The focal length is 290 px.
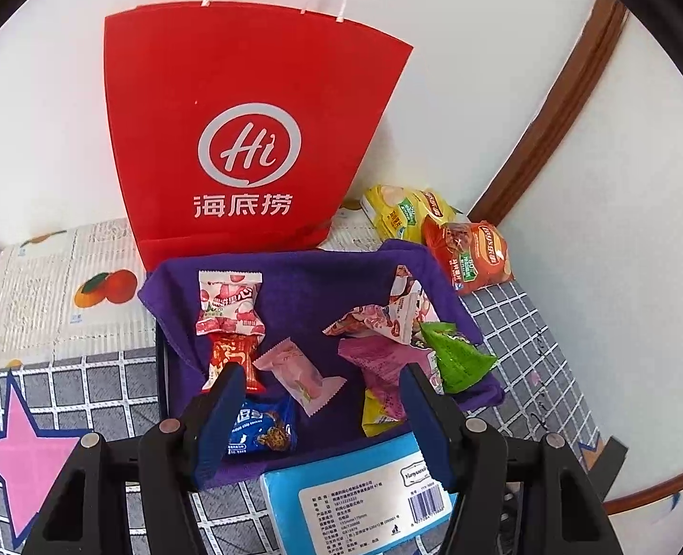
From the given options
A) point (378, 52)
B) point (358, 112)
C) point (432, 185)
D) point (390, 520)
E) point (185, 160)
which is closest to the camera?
point (390, 520)

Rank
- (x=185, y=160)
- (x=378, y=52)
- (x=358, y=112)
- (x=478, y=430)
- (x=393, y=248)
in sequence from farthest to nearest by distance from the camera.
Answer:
(x=393, y=248) → (x=358, y=112) → (x=185, y=160) → (x=378, y=52) → (x=478, y=430)

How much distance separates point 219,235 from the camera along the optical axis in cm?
28.1

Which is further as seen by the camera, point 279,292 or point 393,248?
point 393,248

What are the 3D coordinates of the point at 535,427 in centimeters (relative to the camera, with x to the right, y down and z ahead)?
(27.2, 19.9, 29.7)

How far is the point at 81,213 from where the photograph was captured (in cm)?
26.5

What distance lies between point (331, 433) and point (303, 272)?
17.1 cm

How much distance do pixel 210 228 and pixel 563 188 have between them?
2.154ft

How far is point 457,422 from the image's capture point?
0.075m

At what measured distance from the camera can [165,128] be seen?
162 mm

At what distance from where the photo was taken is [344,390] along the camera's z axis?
263 mm

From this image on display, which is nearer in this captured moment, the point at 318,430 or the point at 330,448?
the point at 330,448

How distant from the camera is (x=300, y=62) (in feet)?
0.529

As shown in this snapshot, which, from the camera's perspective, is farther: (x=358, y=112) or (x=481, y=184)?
(x=481, y=184)

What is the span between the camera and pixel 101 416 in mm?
167

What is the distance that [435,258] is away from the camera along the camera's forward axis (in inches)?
14.85

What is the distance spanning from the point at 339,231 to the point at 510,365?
1.033ft

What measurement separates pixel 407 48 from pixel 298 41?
0.089 m

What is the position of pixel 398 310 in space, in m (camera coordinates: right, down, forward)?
(0.045, 0.025, 0.224)

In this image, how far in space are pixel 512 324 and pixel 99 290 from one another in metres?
0.573

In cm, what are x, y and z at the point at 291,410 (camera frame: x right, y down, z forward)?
(-4.1, 11.0, 22.2)

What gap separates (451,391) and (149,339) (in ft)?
1.041

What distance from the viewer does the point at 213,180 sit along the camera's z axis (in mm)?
222
